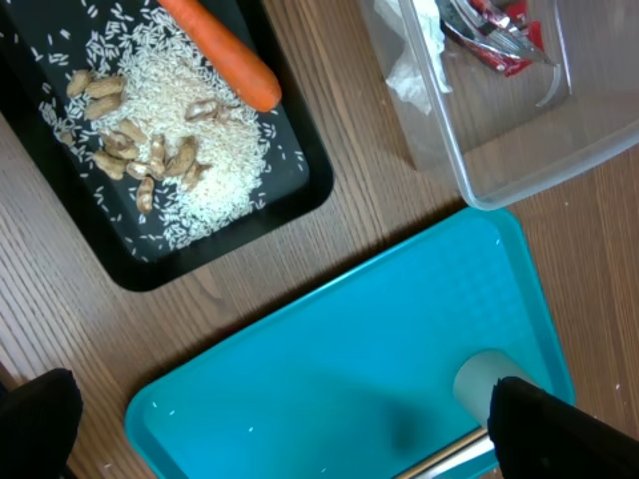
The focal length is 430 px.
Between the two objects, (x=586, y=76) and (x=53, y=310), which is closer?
(x=53, y=310)

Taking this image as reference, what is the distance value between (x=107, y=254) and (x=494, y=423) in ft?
0.980

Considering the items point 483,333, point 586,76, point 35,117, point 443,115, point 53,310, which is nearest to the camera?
point 443,115

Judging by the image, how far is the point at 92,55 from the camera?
298mm

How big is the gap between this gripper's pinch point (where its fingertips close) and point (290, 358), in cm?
32.6

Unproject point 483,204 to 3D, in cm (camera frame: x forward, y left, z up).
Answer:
(30.7, -11.3, 2.4)

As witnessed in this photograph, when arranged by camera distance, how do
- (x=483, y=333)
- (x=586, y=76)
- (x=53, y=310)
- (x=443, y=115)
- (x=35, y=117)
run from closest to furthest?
(x=443, y=115)
(x=35, y=117)
(x=53, y=310)
(x=586, y=76)
(x=483, y=333)

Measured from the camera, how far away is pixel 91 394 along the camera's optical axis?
1.227ft

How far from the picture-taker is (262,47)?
0.320m

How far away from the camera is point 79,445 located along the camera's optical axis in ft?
1.262

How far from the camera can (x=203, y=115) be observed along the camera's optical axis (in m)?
0.320

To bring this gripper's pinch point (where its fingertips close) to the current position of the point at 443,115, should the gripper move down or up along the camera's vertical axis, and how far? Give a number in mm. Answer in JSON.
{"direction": "up", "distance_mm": 111}

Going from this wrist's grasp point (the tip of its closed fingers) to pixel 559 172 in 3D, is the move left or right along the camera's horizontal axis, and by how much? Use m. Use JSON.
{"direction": "right", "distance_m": 0.174}

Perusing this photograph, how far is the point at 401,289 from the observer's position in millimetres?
419

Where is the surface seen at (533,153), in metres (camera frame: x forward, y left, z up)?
(0.364, -0.173, 0.070)

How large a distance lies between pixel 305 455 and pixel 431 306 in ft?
0.666

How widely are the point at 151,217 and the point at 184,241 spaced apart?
0.109 feet

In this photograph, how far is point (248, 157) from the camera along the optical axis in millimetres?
343

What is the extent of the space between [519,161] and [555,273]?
0.168 m

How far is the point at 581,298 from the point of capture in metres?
0.485

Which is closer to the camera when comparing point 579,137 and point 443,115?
point 443,115

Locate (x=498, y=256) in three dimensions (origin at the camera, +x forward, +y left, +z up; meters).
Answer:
(0.438, -0.175, -0.016)

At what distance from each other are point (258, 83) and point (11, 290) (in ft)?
0.852

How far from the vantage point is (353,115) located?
0.362m

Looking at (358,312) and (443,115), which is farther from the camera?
(358,312)

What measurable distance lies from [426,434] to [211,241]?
0.322m

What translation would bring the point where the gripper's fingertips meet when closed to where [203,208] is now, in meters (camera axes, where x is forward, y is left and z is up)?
(0.253, 0.087, 0.060)
